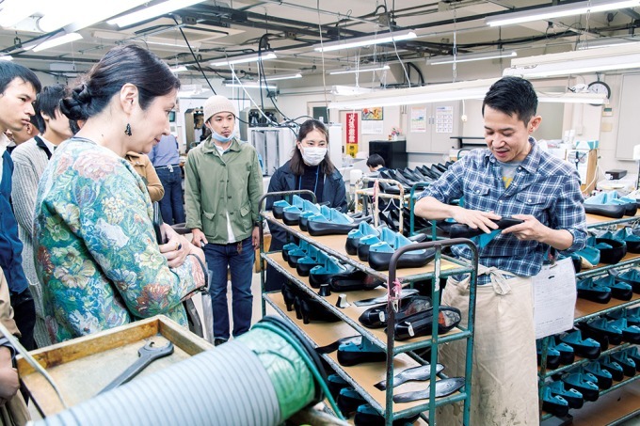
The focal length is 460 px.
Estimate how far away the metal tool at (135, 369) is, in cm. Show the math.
Opposite edges: (98, 393), (174, 345)
True span across the view: about 17.2 cm
Apparent span = sqrt((174 - 98)^2 + (393 - 345)^2) = 90 px
Depth = focal length * true span / apparent span = 460 * 17.2 / 90 = 87.9 cm
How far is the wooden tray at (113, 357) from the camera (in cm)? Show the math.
Opposite edges: (30, 413), (211, 345)
True span across the view: about 37.7 cm
Apparent span = sqrt((211 - 30)^2 + (413 - 345)^2) = 193 px
Depth = focal length * true span / apparent span = 460 * 37.7 / 193 = 89.9 cm
